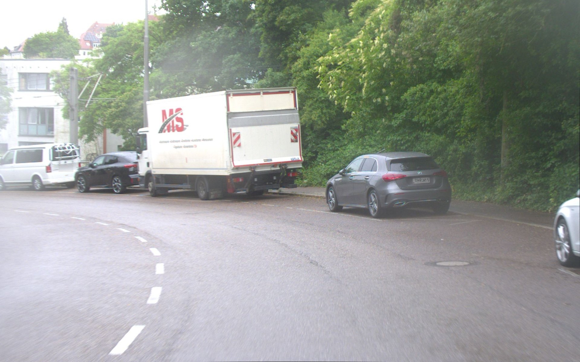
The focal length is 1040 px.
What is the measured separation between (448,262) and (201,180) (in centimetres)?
2135

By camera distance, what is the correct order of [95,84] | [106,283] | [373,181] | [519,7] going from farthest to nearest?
[95,84] → [373,181] → [519,7] → [106,283]

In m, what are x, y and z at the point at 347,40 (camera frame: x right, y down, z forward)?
(2.09, -4.74, 36.18)

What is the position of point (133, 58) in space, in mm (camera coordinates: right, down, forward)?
(-10761, -8242, 72110)

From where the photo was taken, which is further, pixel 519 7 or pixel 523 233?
pixel 519 7

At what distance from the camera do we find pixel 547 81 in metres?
23.4

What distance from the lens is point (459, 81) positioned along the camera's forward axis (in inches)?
1121

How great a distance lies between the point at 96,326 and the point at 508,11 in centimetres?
1395

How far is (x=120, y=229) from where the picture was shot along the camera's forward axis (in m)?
22.8

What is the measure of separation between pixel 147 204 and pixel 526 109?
1340 centimetres

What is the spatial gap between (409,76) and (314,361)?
25.0m

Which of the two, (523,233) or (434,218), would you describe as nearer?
(523,233)

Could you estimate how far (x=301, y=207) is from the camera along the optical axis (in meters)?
27.0

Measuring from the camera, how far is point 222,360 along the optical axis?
784 cm

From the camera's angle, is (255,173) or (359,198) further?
(255,173)

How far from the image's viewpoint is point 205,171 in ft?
109

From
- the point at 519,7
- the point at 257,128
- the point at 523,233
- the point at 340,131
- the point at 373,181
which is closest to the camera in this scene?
the point at 523,233

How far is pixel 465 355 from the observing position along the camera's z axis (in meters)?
7.91

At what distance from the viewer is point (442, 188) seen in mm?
22860

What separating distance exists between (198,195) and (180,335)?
26308mm

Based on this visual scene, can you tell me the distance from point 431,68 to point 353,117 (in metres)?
7.83

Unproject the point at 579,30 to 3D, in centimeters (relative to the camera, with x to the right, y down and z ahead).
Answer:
(597, -299, 2122)

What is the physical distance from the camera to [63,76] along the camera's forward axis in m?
69.7
